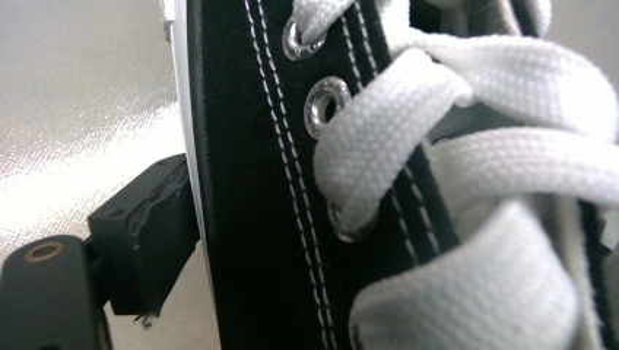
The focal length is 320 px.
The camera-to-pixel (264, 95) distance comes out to 7 cm.
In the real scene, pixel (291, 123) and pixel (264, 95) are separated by 1 cm, point to point.
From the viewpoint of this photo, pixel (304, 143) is 7 cm away.
